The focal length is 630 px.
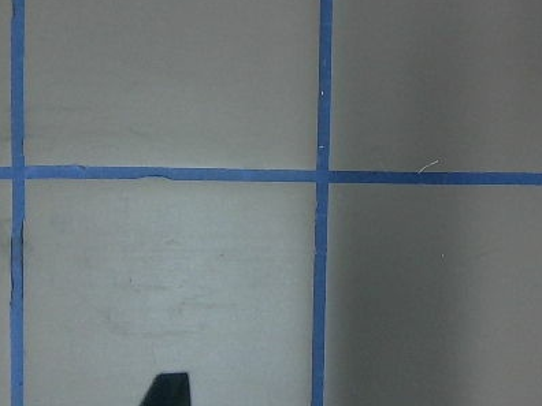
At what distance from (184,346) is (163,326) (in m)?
0.023

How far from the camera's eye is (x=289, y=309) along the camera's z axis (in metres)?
0.521

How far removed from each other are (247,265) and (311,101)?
0.466 feet

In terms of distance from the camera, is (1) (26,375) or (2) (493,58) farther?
(1) (26,375)

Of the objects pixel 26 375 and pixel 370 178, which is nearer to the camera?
pixel 370 178

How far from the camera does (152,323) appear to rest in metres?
0.530

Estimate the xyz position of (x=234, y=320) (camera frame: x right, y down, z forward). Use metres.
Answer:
(-0.029, 0.095, 0.525)

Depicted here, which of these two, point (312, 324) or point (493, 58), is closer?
point (493, 58)

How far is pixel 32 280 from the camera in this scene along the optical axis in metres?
0.533

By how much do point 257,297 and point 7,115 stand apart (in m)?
0.246

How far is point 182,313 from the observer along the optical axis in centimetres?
52.8

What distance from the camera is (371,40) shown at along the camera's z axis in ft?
1.615

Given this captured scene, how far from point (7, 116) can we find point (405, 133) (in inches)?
12.46

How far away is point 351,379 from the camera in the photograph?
0.524 metres

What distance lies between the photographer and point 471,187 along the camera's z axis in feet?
1.640

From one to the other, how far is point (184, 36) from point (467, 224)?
27.3cm

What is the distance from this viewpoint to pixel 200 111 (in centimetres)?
50.8

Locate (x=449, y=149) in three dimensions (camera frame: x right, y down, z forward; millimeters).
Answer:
(144, -43, 498)

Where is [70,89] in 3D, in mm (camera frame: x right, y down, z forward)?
(-158, -90, 514)

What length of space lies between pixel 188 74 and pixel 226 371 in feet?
0.792

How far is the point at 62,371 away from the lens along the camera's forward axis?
0.540 metres
